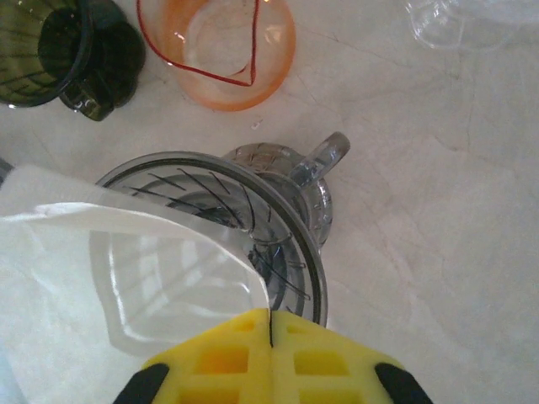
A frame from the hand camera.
Which of the orange-tinted pouring cup at [215, 50] or the coffee filter at [126, 278] sits with a smaller gap to the image's upper border? Answer: The orange-tinted pouring cup.
Mirror this picture across its horizontal midline: is the coffee filter at [126, 278] now right or left of centre? Answer: Left.
If the photo were cut along a vertical line running between the dark green dripper at [50, 42] and the orange-tinted pouring cup at [215, 50], which piece would hold the orange-tinted pouring cup at [215, 50], the left or right one? Answer: Right.
If a sheet slid horizontally across the camera's lens and covered the orange-tinted pouring cup at [215, 50] before the dark green dripper at [50, 42], which side did it come in from, right or left? Answer: Right.
